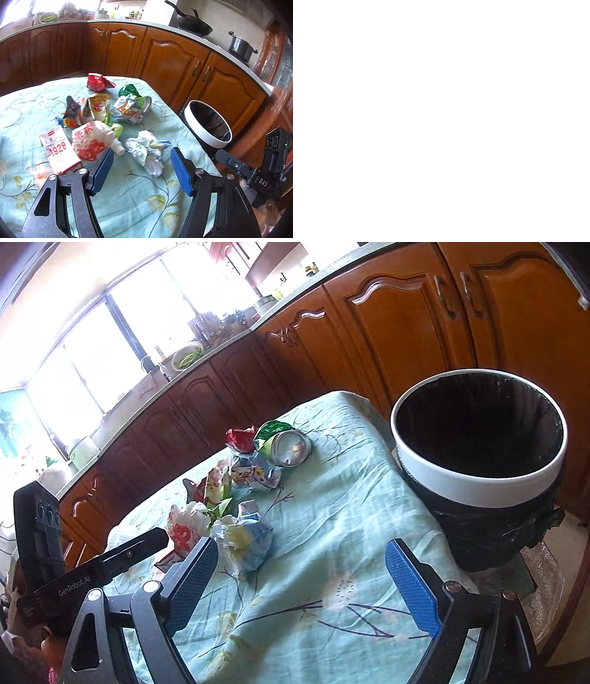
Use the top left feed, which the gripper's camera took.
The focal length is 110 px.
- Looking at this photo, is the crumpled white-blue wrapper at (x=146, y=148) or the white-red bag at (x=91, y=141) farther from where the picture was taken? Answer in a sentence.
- Of the crumpled white-blue wrapper at (x=146, y=148) and the white-red bag at (x=91, y=141), the more distant from the viewpoint is the crumpled white-blue wrapper.
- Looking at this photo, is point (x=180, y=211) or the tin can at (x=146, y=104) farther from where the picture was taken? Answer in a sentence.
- Of point (x=180, y=211) and the tin can at (x=146, y=104), the more distant from the viewpoint is the tin can at (x=146, y=104).
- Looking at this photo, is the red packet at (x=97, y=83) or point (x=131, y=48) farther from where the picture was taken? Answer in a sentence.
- Of the red packet at (x=97, y=83) and point (x=131, y=48), the more distant from the viewpoint is point (x=131, y=48).
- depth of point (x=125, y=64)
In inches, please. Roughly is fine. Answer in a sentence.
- The camera is separated from point (x=125, y=64) by 34in.
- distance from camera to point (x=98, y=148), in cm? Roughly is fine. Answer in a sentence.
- The camera is separated from point (x=98, y=148) by 14cm.
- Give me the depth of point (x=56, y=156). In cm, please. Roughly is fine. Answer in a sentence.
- The distance between the lens and point (x=56, y=156) is 12cm.
